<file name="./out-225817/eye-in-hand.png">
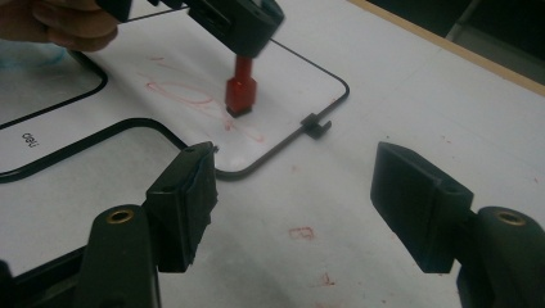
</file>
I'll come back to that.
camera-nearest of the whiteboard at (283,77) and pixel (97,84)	pixel (97,84)
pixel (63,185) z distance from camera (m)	0.151
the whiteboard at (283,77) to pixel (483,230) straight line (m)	0.208
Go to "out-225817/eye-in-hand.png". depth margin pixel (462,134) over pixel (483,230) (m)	0.186
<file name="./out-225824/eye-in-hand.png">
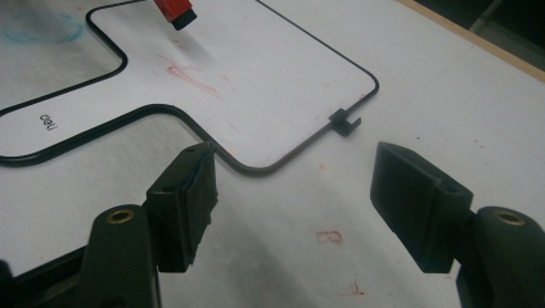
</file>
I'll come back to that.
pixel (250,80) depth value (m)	0.209
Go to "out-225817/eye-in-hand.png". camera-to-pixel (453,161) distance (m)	0.221
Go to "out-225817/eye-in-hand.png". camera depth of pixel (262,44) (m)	0.134
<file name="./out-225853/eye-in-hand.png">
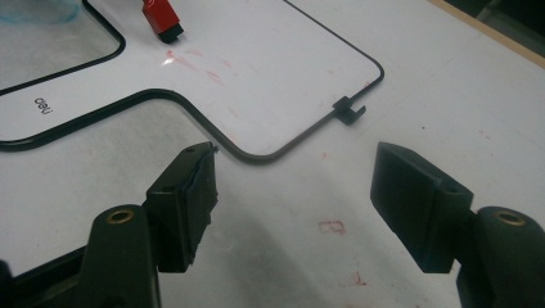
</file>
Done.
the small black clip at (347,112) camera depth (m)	0.194
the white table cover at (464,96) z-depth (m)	0.246
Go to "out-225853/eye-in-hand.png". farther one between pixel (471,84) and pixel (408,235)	pixel (471,84)
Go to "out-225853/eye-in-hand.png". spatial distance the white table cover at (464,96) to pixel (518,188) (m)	0.091
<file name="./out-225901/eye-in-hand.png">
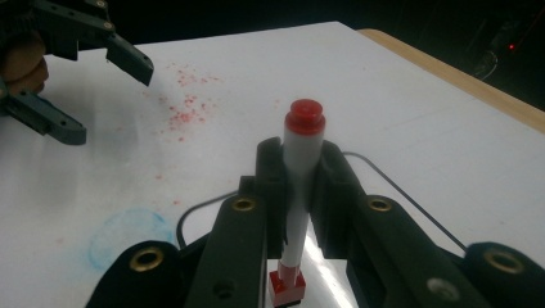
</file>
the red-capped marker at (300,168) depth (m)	0.085
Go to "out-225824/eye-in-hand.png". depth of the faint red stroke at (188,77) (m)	0.197
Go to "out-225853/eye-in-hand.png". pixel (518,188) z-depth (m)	0.193
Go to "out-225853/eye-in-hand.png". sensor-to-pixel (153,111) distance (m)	0.165
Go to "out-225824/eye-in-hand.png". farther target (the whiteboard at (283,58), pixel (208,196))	whiteboard at (283,58)
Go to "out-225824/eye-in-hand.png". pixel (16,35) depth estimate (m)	0.194
